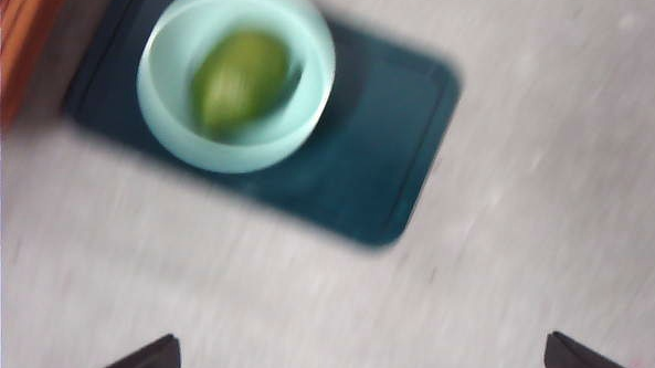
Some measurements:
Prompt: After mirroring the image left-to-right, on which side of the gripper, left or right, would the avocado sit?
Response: right

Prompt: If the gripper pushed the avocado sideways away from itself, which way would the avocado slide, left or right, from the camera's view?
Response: left

